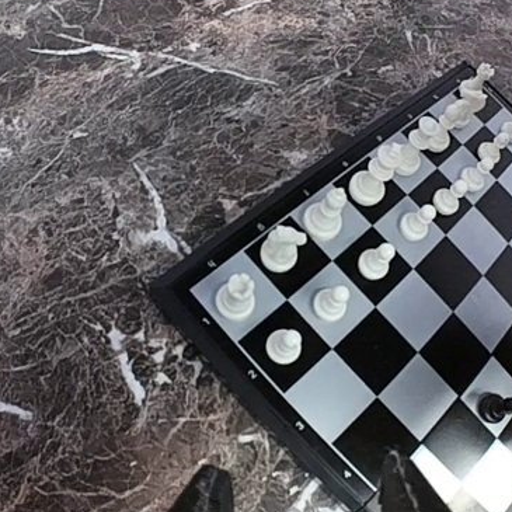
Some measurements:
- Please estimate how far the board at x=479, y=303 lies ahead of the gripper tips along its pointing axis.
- 14.9 cm
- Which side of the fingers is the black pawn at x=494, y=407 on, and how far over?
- Right 9.9 cm
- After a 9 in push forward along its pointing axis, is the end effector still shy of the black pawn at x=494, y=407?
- No
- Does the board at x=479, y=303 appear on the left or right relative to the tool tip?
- Right
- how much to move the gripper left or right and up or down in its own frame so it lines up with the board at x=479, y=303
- Right 9.7 cm, then down 5.2 cm
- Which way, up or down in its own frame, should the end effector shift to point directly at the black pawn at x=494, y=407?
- Down
